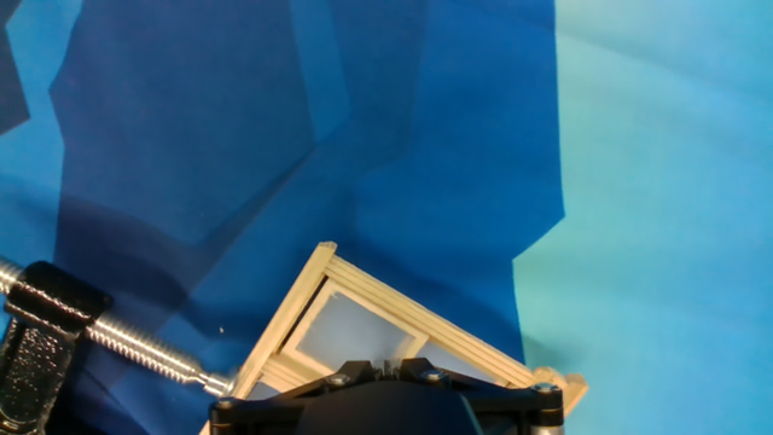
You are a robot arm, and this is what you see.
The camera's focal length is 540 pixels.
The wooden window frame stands 2.0 centimeters high.
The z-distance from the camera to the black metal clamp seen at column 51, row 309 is 25.1 centimeters.
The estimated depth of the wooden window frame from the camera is 27.6 centimeters.
